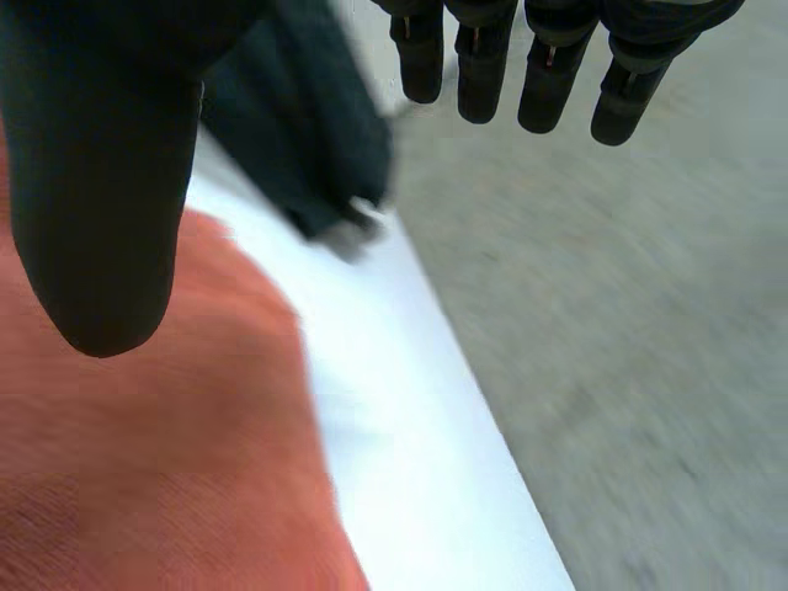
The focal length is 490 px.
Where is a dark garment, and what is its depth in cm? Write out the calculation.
Pixel: (288, 107)
Opposite edges: (246, 174), (360, 77)
Apparent span = √((360 − 246)² + (174 − 77)²) = 150 px
True span ≈ 13.8 cm
Depth = focal length × true span / apparent span = 490 × 13.8 / 150 = 45.1 cm
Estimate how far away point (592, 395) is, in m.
0.578
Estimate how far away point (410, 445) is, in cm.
38.6
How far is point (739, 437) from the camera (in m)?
0.491
